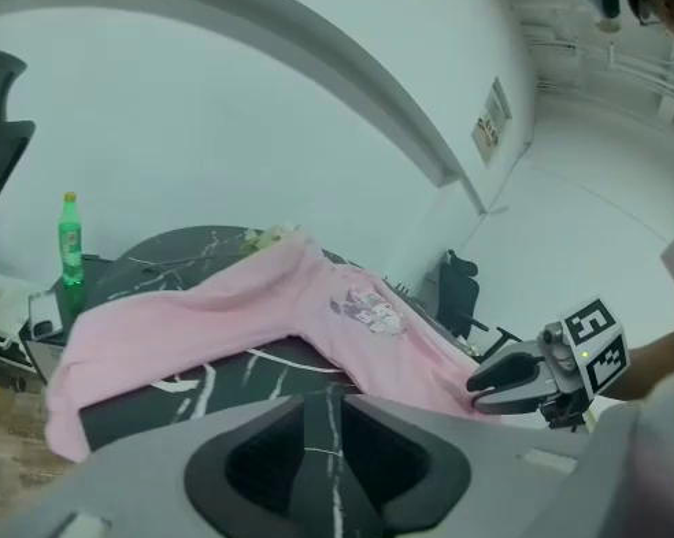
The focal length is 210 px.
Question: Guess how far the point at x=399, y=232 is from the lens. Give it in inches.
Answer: 56.0

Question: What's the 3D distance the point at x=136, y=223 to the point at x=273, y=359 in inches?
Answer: 31.8

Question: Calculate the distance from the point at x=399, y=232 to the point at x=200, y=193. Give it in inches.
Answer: 47.2

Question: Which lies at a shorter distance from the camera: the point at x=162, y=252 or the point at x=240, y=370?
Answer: point at x=240, y=370

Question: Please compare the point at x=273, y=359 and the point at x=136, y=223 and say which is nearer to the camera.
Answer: point at x=273, y=359

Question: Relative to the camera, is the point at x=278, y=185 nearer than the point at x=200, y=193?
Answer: Nope.

